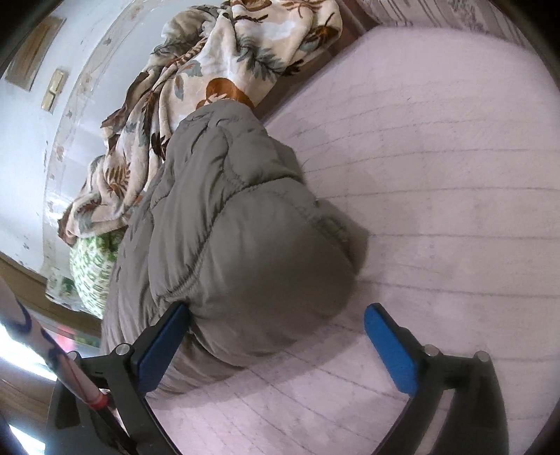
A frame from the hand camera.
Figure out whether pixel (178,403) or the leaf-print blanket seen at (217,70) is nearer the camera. pixel (178,403)
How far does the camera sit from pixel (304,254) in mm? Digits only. 85
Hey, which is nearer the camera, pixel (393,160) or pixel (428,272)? pixel (428,272)
